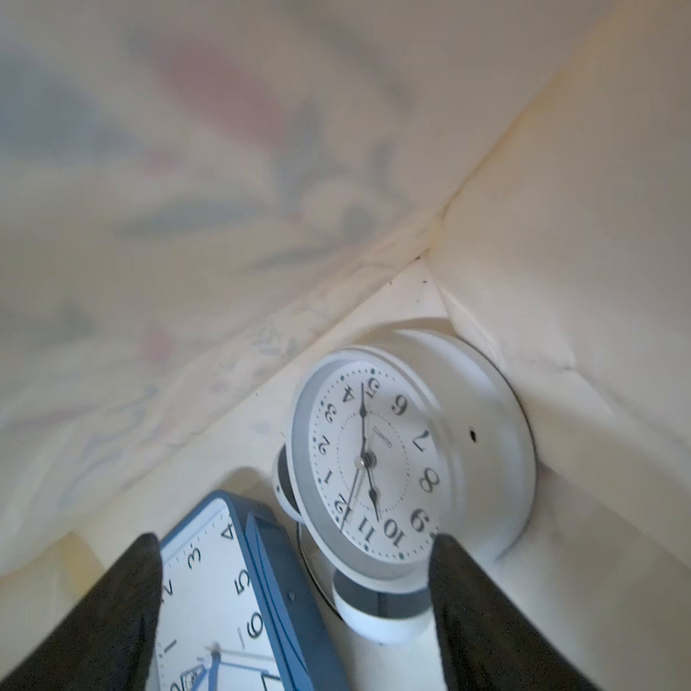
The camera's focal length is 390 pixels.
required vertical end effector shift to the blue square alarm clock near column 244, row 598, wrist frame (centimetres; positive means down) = 13.3
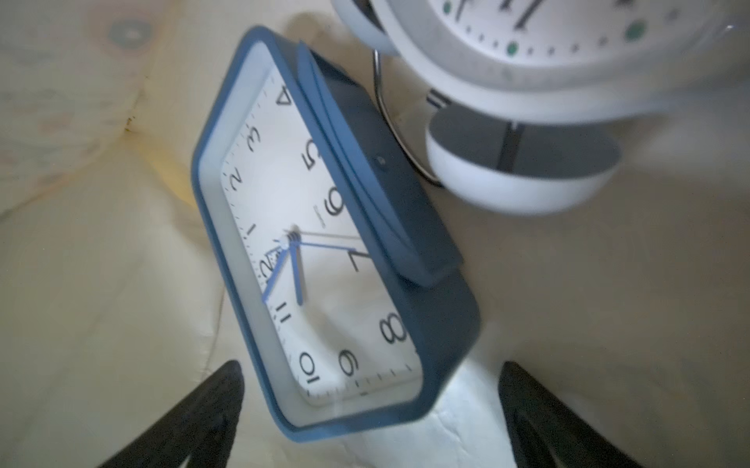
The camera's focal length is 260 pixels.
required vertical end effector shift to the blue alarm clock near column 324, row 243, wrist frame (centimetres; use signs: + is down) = -3.4
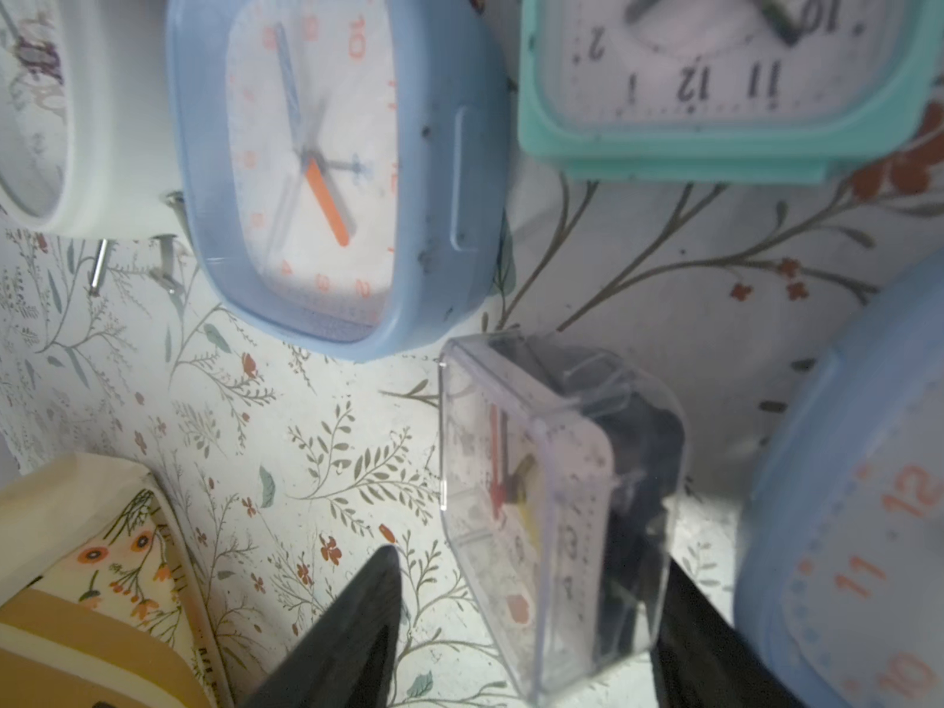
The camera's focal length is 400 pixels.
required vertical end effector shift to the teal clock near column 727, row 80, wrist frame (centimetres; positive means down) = -9.5
